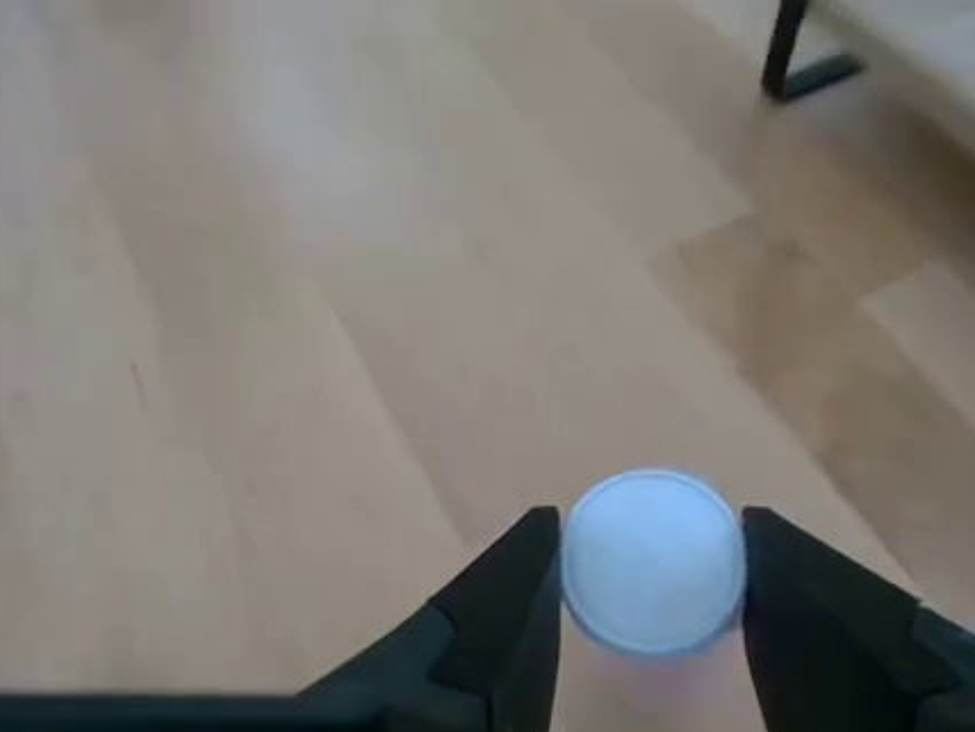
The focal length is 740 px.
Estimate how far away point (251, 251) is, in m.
0.241
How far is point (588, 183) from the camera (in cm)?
25.8
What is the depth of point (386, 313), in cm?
22.9
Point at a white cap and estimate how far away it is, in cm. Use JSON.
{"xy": [654, 573], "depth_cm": 9.8}
